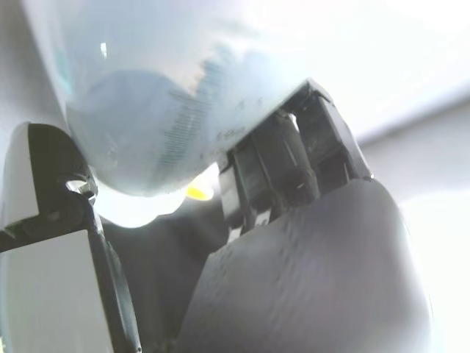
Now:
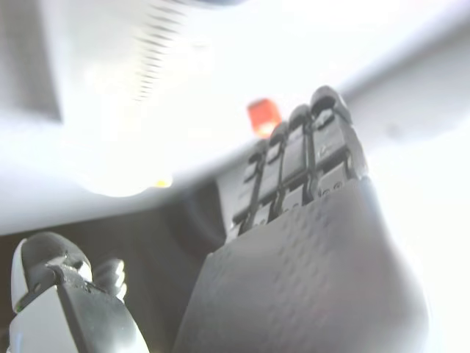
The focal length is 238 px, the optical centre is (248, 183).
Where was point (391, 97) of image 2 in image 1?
[439, 138]
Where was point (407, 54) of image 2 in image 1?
[458, 100]
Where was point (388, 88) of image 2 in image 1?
[436, 130]
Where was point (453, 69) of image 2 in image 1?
out of view
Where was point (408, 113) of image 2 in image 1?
[455, 155]
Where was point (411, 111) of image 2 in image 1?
[459, 153]
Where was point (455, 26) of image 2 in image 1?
out of view
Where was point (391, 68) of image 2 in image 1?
[440, 111]
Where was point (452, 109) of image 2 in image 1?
out of view
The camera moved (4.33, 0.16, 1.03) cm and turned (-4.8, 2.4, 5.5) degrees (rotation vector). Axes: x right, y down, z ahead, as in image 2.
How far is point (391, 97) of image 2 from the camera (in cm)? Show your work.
Match in image 1: (439, 138)
Lens distortion: small
Corrected for the turn = (439, 138) rotated by (4.8, -2.4, -5.5) degrees = (421, 101)
Disparity in x = 421 - 391 = 30 px
Pixels from centre = 421 - 248 = 173 px
Depth = (focal length * move right - pixels from centre * move ahead) / disparity = (238 * 4.33 - 173 * 1.03) / 30 = (1030.54 - 178.19) / 30 = 852.35 / 30 = 28.4 cm
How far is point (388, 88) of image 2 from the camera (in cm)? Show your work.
Match in image 1: (436, 130)
Lens distortion: small
Corrected for the turn = (436, 130) rotated by (4.8, -2.4, -5.5) degrees = (418, 93)
Disparity in x = 418 - 388 = 30 px
Pixels from centre = 418 - 248 = 170 px
Depth = (focal length * move right - pixels from centre * move ahead) / disparity = (238 * 4.33 - 170 * 1.03) / 30 = (1030.54 - 175.1) / 30 = 855.44 / 30 = 28.5 cm
